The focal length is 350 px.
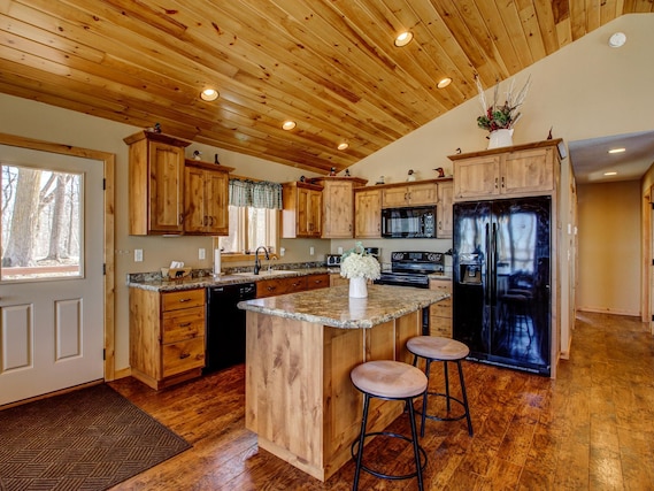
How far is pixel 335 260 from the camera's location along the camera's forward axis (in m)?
5.67

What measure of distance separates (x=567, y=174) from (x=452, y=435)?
3.32 m

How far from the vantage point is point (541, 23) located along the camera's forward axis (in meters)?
3.64

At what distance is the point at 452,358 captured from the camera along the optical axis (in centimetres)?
224

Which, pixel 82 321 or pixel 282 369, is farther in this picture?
pixel 82 321

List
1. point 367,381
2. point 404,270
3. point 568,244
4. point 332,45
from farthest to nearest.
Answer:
point 404,270
point 568,244
point 332,45
point 367,381

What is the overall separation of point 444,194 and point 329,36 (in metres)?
2.51

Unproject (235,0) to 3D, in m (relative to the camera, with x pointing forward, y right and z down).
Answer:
(2.40, -0.63, -1.67)

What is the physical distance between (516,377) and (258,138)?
3802 millimetres

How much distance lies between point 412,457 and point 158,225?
2800 mm

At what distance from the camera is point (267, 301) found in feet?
7.37

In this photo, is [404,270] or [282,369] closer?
[282,369]

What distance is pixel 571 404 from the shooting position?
2.98 metres

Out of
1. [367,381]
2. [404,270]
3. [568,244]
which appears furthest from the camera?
[404,270]

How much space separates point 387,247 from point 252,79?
3.19 meters

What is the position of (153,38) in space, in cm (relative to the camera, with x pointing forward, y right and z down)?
(249, -125, -149)

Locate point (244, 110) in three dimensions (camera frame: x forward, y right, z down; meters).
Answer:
(3.63, -0.86, -1.39)

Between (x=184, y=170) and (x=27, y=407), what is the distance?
7.81 ft

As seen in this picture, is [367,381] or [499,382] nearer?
[367,381]

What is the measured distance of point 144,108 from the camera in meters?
3.19

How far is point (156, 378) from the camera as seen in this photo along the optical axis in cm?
307

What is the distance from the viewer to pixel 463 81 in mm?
4259

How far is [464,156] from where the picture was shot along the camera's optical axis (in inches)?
158
